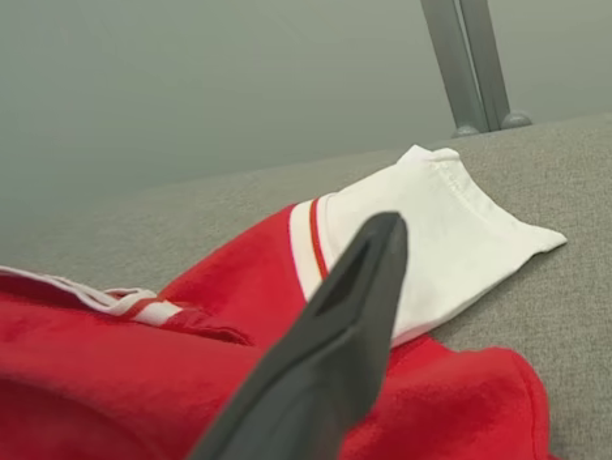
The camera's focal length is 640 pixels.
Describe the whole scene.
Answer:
A crumpled red garment with white parts and striped trim lies on a grey fabric surface. A dark gripper finger reaches in from the bottom of the view, in front of the cloth. Behind it is a plain greyish wall or panel, with a grey metal-looking post near the top right.
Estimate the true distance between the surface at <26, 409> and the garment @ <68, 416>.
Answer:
1.6 cm
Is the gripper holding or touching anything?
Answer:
The dark gripper finger is right over the red and white cloth and may be touching it, but a firm hold on it can't be seen.
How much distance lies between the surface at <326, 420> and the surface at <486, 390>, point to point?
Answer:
14.1 cm
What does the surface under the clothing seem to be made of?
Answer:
It seems to be covered in a woven grey fabric.
